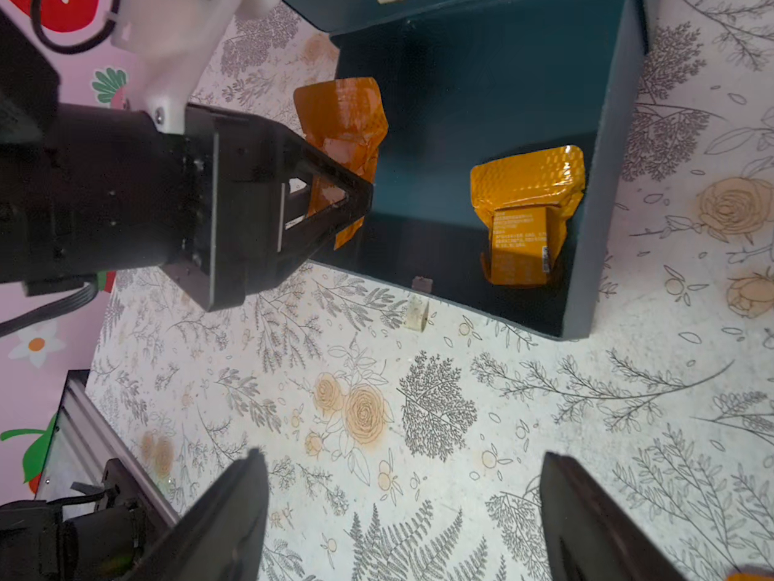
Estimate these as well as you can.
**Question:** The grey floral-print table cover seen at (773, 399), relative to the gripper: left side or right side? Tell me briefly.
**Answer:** Hmm, right.

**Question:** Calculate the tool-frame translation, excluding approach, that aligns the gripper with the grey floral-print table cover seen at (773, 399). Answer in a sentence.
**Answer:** You'd move 16.2 cm right and 4.7 cm down.

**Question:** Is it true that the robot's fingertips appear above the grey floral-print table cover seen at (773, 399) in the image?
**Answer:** No.

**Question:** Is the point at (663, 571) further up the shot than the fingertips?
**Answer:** No.

